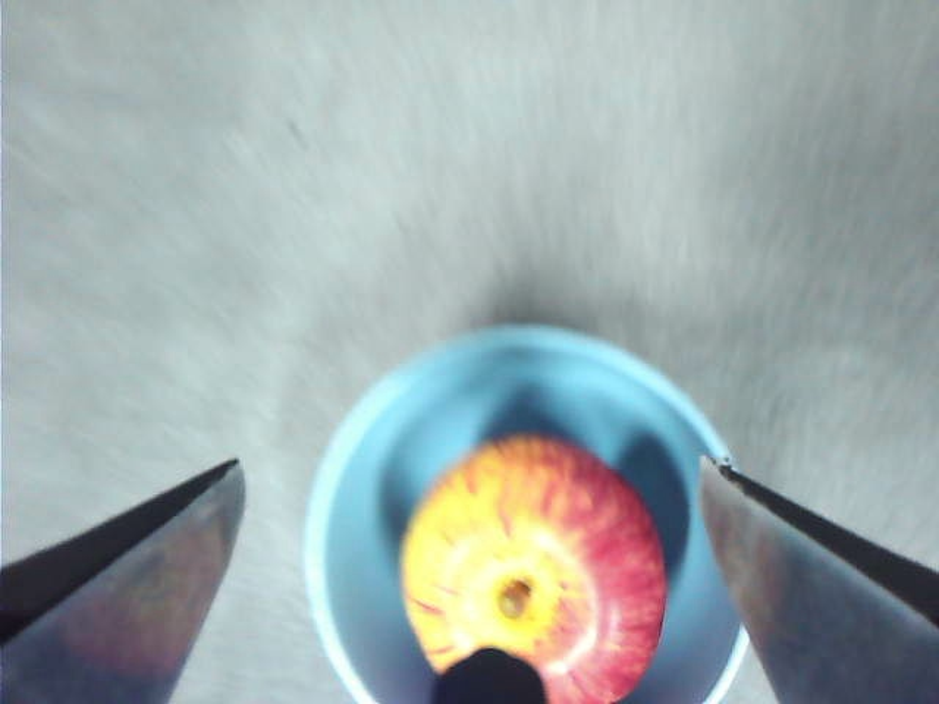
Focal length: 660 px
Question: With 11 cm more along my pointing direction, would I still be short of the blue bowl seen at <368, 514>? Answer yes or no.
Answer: no

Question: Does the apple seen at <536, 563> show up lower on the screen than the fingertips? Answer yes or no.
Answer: yes

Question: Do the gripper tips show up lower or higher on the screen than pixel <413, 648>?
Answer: higher

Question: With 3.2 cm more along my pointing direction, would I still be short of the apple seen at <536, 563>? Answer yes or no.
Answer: no

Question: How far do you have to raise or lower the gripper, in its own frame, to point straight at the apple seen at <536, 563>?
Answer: down: 3.9 cm

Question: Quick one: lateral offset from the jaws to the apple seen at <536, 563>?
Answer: right: 1.4 cm

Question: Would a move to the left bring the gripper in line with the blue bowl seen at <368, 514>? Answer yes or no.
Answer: yes

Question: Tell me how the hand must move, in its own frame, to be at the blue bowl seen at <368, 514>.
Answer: left: 3.5 cm, then down: 5.1 cm, then forward: 6.0 cm

